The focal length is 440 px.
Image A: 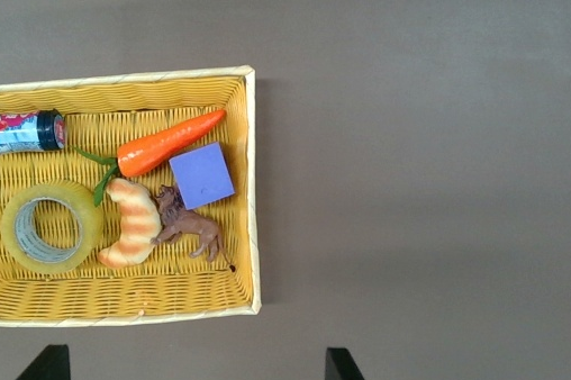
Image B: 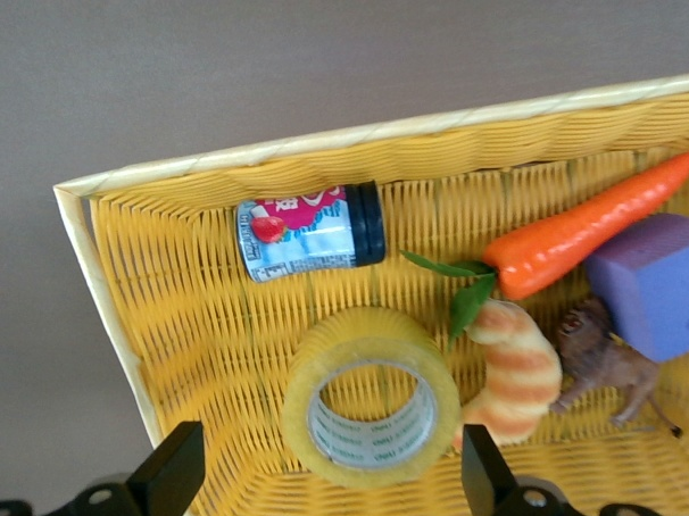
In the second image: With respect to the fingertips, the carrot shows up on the right side of the frame.
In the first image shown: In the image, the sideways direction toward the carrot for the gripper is left.
